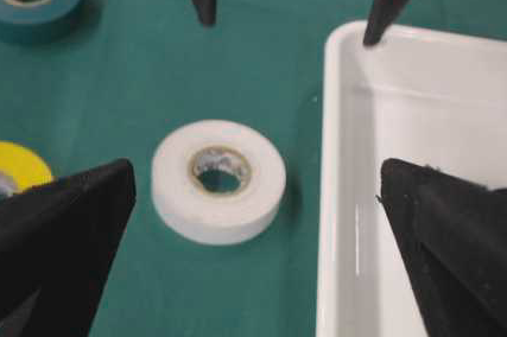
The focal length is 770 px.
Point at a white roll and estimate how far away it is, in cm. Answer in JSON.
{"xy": [209, 217], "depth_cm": 41.7}
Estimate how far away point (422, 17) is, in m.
0.584
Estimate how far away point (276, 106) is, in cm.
50.1
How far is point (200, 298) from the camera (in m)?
0.404
